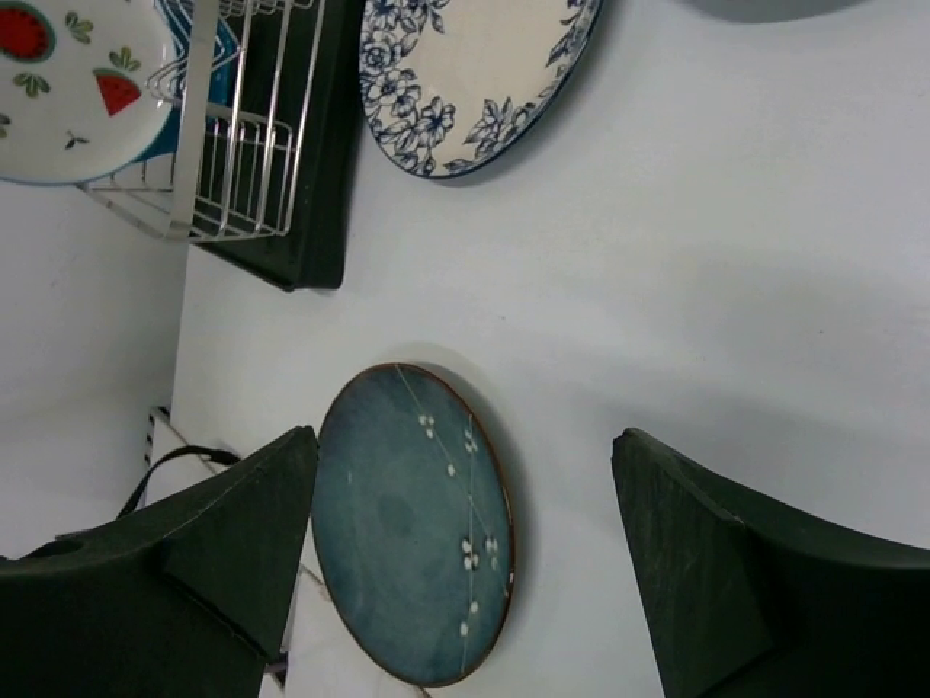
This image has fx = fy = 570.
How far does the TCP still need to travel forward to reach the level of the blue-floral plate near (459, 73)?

About 30.3 cm.

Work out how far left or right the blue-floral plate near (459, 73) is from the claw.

About 0.4 cm left.

